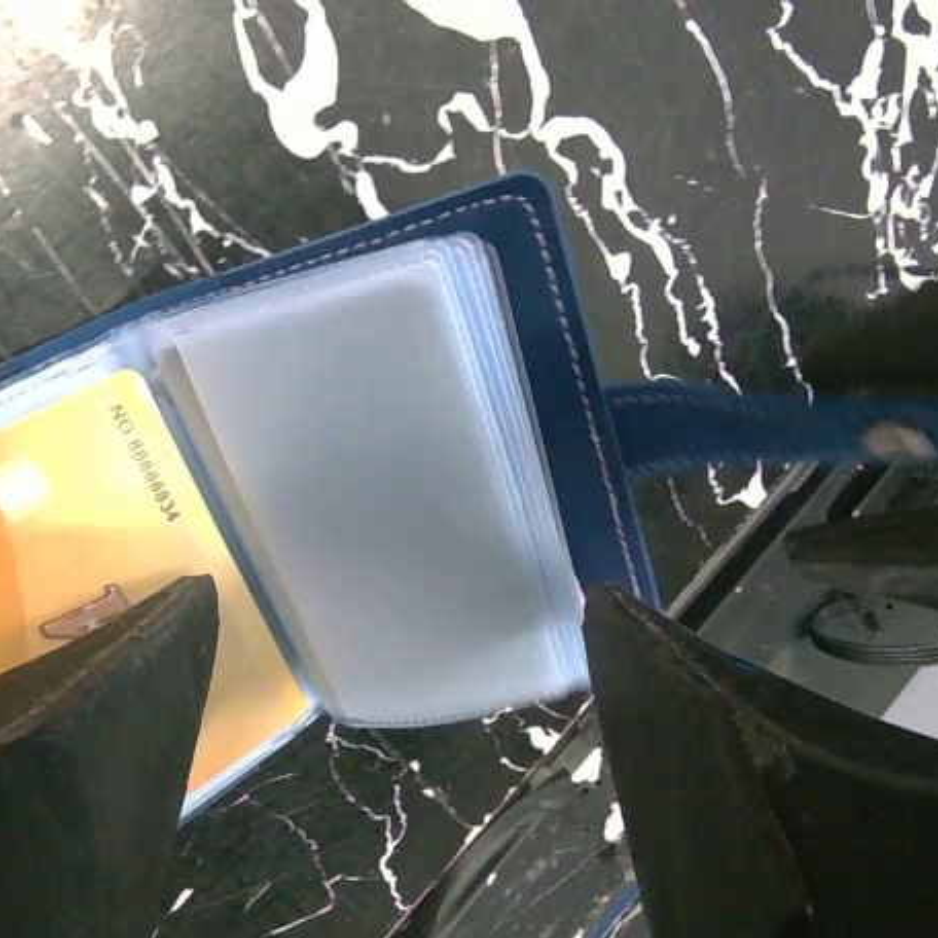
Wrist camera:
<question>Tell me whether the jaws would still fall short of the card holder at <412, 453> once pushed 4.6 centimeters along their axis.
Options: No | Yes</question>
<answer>No</answer>
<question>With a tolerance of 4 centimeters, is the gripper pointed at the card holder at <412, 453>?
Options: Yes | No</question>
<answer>Yes</answer>
